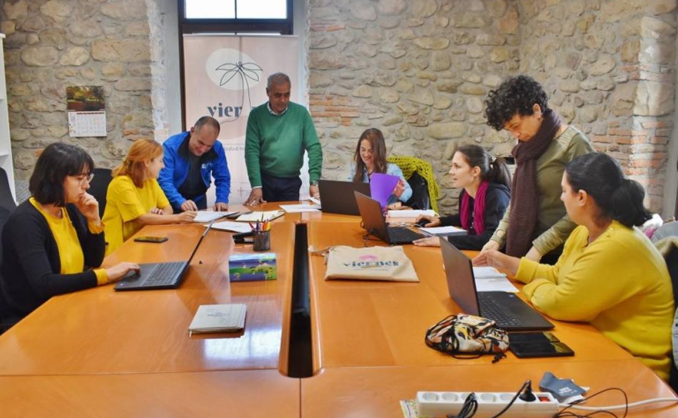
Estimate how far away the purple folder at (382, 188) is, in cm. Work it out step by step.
Endpoints: (384, 173), (384, 207)
Real span ≈ 20.5 cm
Span in pixels = 207 - 173 = 34 px
Focal length ≈ 560 px
Distance from the camera = focal length * real span / span in pixels = 560 * 20.5 / 34 = 337.6 cm
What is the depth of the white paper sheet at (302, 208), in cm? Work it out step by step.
Endpoints: (282, 208), (319, 207)
Real span ≈ 24.5 cm
Span in pixels = sqrt((319 - 282)^2 + (208 - 207)^2) = 37 px
Distance from the camera = focal length * real span / span in pixels = 560 * 24.5 / 37 = 370.8 cm
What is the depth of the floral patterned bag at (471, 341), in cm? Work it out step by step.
Endpoints: (425, 332), (509, 343)
Real span ≈ 21.5 cm
Span in pixels = sqrt((509 - 425)^2 + (343 - 332)^2) = 85 px
Distance from the camera = focal length * real span / span in pixels = 560 * 21.5 / 85 = 141.6 cm
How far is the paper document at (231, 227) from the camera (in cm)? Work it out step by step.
Endpoints: (211, 225), (251, 228)
Real span ≈ 21.6 cm
Span in pixels = sqrt((251 - 211)^2 + (228 - 225)^2) = 40 px
Distance from the camera = focal length * real span / span in pixels = 560 * 21.6 / 40 = 302.4 cm
